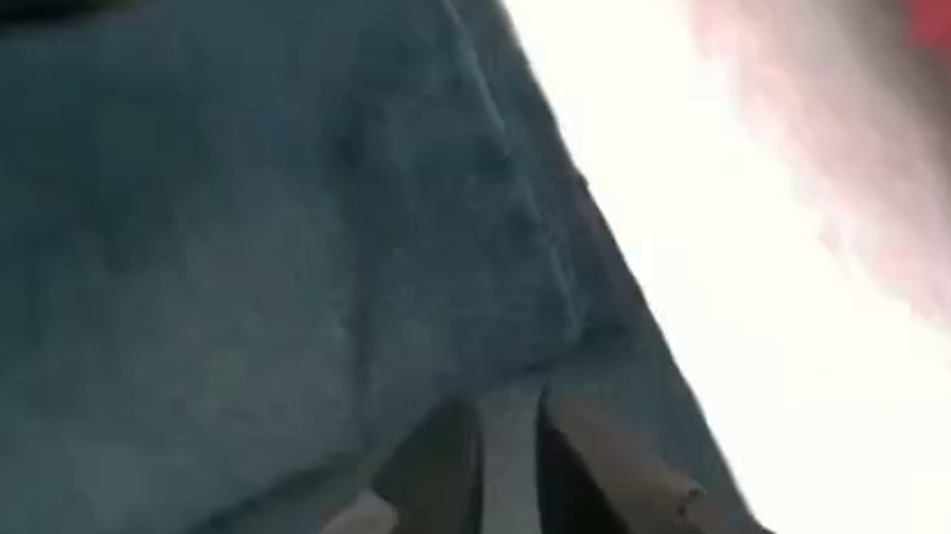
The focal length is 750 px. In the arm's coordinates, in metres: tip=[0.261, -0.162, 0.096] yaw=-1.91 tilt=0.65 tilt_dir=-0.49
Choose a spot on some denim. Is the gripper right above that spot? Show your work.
Denim: at (146, 240)
Where the gripper would land: (436, 461)
Error right in the picture ≈ -0.076 m
Error up in the picture ≈ 0.053 m
Picture right, in the arm's axes = (cos(yaw), sin(yaw)) = (cos(-1.91), sin(-1.91)) = (-0.333, -0.943)
Picture up, in the arm's axes = (-sin(yaw), cos(yaw)) = (0.943, -0.333)
Move = error right · picture right + error up · picture up = -0.076 · (-0.333, -0.943) + 0.053 · (0.943, -0.333) = (0.075, 0.054) m
New position = tip + move = (0.261, -0.162) + (0.075, 0.054) = (0.336, -0.108) m
Distance to move = √(0.075² + 0.054²) = 0.092 m
Lined up (within 0.02 m)? 0.092 ≥ 0.02, so no
